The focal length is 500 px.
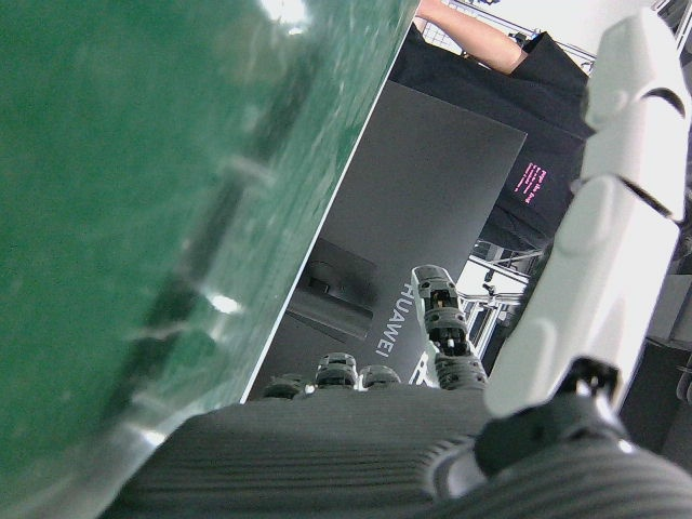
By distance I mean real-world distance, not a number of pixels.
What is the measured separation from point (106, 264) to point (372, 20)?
0.13 m

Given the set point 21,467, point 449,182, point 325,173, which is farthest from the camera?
point 449,182

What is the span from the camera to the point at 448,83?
129.4cm

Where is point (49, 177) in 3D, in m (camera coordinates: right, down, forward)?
(-0.028, -0.008, 0.047)

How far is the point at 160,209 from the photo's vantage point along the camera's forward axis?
7.3cm

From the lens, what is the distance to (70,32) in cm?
4.2

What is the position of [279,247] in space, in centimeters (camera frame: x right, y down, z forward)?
(-2.8, -0.7, 20.4)

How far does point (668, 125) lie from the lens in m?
0.08

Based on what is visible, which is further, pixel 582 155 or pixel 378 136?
pixel 378 136

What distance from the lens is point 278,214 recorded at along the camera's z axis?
0.525 feet

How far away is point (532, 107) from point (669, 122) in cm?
133.3

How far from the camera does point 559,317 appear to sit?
0.07m

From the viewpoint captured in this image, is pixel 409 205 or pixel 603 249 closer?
pixel 603 249

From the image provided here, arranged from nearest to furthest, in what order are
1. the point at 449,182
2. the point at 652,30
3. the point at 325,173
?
the point at 652,30 < the point at 325,173 < the point at 449,182

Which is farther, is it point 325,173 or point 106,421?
point 325,173

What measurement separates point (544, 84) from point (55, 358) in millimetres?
1420

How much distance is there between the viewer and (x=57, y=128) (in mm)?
45

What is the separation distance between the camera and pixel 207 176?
0.09 m

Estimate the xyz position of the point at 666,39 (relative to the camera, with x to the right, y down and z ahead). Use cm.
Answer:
(5.7, -4.0, 8.9)

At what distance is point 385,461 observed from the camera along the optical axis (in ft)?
0.25

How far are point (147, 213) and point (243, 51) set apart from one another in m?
0.03

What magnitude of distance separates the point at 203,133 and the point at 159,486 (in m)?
0.05
